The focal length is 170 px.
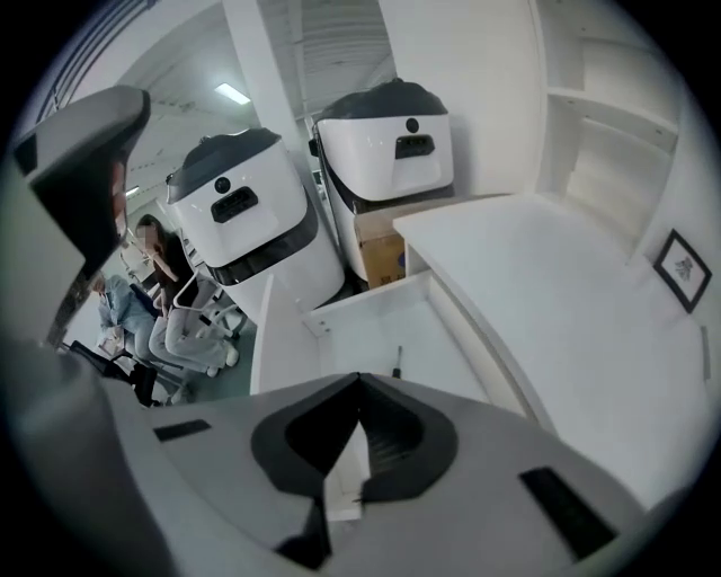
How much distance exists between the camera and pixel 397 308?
15.13 inches

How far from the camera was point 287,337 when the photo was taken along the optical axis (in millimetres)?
263

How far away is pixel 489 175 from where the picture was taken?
1.809ft

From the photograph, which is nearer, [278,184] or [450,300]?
[450,300]

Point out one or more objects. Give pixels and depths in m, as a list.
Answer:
- drawer (372,322): 0.387 m

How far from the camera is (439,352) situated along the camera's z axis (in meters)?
0.31

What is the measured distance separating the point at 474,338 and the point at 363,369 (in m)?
0.21

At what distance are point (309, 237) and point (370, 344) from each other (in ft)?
1.75

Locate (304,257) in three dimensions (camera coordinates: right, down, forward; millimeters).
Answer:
(-253, -143, 710)

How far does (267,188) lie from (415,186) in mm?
542

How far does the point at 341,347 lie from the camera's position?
0.36 m

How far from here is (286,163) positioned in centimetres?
51.5

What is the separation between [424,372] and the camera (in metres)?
0.29

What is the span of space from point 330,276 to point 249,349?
1.07 meters

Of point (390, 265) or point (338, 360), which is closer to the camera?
point (338, 360)

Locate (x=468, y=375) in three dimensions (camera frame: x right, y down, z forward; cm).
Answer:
(19.6, 16.0, 26.8)

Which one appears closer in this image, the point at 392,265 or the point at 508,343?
the point at 508,343

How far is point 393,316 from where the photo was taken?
1.267ft
